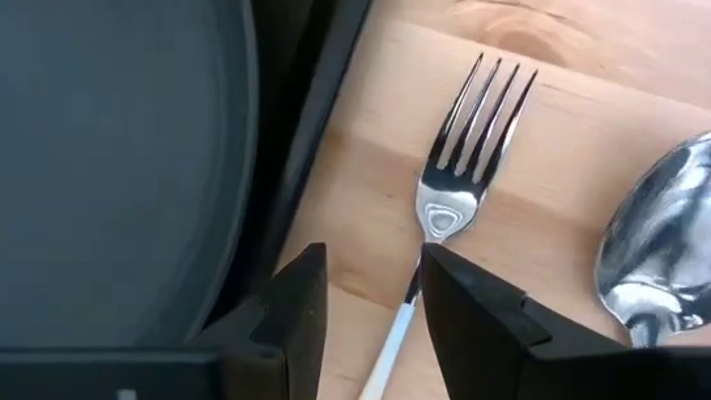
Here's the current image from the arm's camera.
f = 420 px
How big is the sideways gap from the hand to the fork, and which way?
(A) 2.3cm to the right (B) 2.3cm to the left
A
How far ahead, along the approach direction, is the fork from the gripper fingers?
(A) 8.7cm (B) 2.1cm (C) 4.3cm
B
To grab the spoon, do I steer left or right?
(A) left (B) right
B
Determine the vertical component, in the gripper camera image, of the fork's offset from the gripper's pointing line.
1.0cm up
